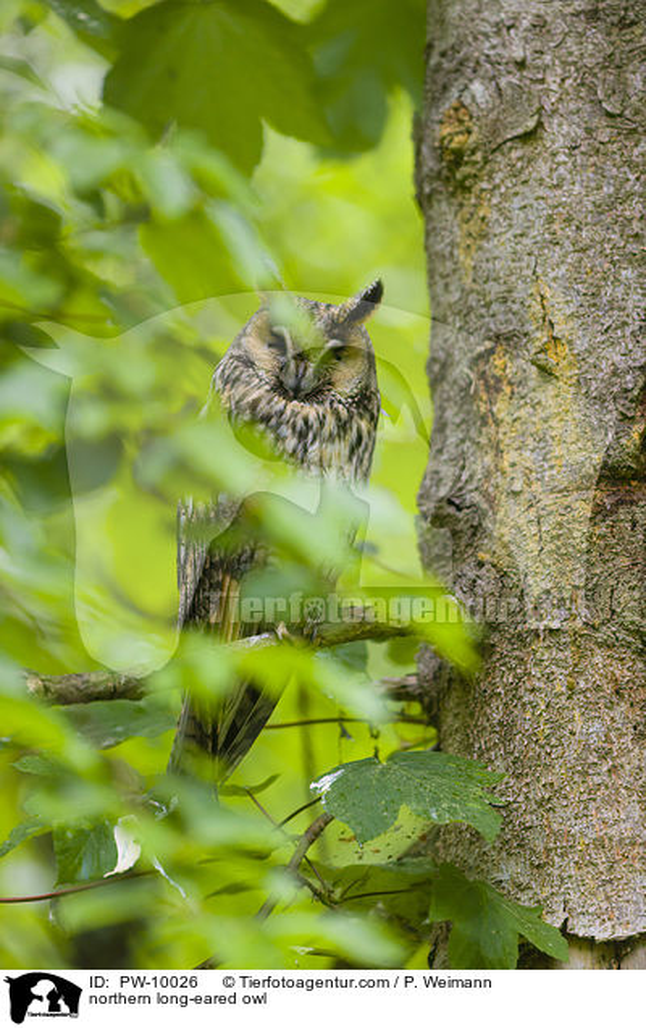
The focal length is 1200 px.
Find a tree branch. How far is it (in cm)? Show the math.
Position in the image: (264, 640)
Endpoints: (28, 689), (415, 634)
Size in pixels = √((415 - 28)² + (689 - 634)²) = 391 px
Real size ≈ 25.7 cm
Depth = focal length × real size / size in pixels = 1200 × 25.7 / 391 = 78.9 cm
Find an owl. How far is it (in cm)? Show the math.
Position in the image: (306, 435)
Endpoints: (184, 770), (325, 304)
Size in pixels = √((325 - 184)² + (770 - 304)²) = 487 px
Real size ≈ 35.2 cm
Depth = focal length × real size / size in pixels = 1200 × 35.2 / 487 = 86.7 cm
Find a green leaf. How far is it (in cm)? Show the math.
Position in the image: (411, 789)
Endpoints: (312, 787), (493, 797)
Size in pixels = √((493 - 312)² + (797 - 787)²) = 181 px
Real size ≈ 11.0 cm
Depth = focal length × real size / size in pixels = 1200 × 11.0 / 181 = 72.9 cm
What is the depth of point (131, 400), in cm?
78.1
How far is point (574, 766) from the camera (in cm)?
83.0
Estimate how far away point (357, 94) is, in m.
1.111
